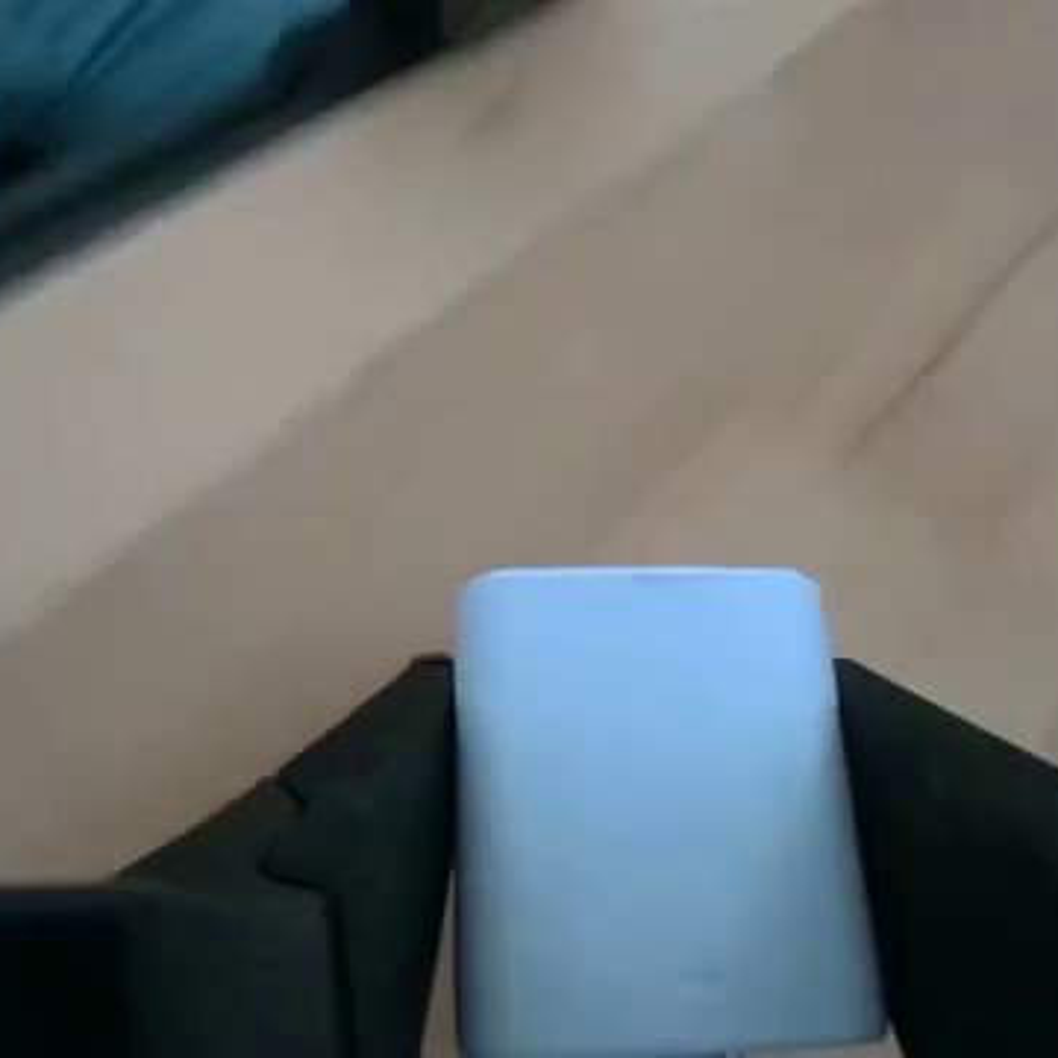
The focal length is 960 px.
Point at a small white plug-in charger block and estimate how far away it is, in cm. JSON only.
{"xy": [665, 924], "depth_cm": 8.3}
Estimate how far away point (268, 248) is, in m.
0.164
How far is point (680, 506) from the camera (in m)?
0.156
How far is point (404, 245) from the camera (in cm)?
17.1
